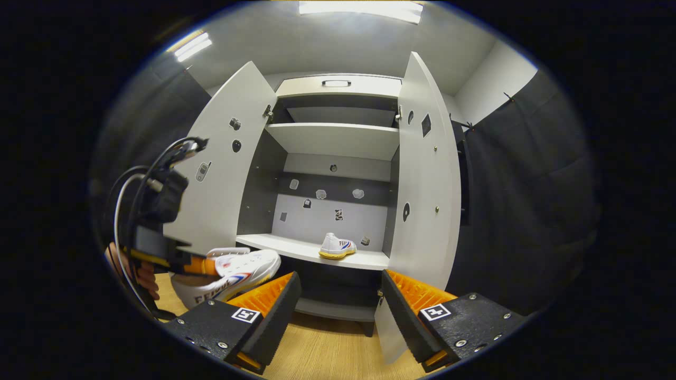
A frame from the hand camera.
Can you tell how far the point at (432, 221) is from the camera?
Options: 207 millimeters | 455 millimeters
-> 207 millimeters
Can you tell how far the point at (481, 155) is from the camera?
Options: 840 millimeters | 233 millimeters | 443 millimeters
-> 840 millimeters
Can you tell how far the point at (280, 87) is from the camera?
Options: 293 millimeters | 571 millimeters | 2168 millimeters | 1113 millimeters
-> 571 millimeters
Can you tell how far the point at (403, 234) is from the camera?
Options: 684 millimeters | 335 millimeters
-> 335 millimeters
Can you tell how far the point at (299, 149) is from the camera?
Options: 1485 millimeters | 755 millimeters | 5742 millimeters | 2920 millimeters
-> 755 millimeters
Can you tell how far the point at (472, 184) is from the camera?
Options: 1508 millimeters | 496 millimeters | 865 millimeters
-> 865 millimeters
